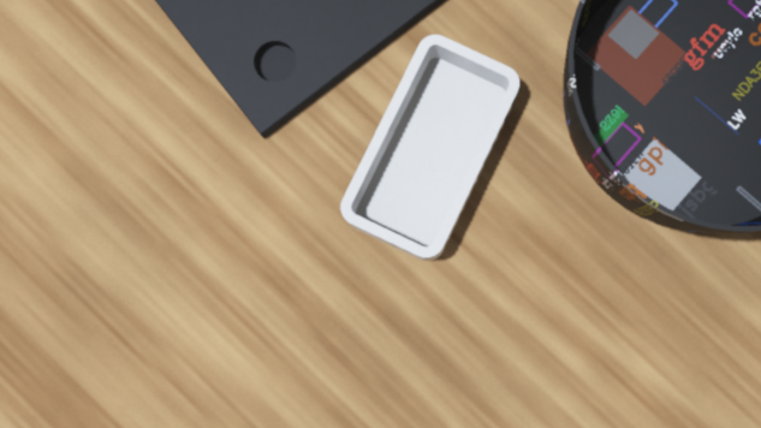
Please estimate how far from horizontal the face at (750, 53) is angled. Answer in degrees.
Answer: around 0°
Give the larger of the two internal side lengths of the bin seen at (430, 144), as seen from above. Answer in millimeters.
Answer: around 73 mm
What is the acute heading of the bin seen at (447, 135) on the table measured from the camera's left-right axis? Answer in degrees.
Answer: around 64°
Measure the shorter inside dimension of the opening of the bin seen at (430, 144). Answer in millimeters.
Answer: around 35 mm
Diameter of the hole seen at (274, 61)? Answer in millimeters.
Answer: around 17 mm
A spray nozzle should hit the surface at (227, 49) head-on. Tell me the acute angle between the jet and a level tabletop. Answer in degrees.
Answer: around 90°
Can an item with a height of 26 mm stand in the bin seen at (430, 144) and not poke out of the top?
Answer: no
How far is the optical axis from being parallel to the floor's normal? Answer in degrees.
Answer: around 8°
